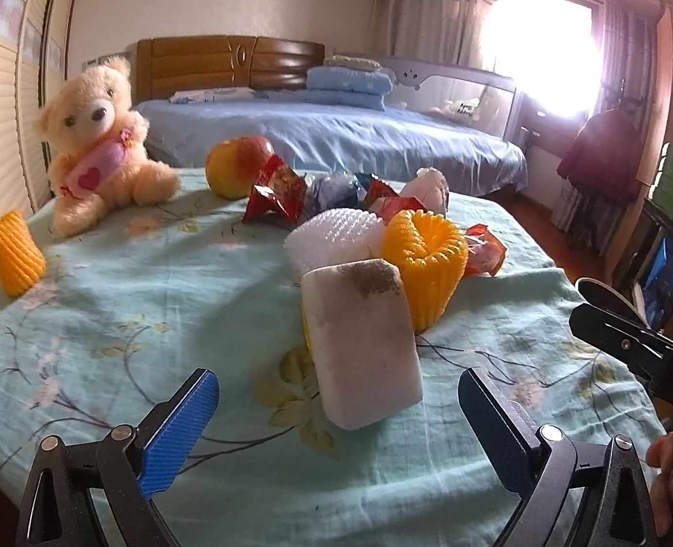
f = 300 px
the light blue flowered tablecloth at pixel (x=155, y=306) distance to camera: 197 mm
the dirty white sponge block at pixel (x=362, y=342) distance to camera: 136 mm
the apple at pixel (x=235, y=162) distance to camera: 332 mm
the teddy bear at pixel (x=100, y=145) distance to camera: 245 mm
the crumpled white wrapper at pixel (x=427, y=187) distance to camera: 352 mm
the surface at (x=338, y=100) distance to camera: 1617 mm
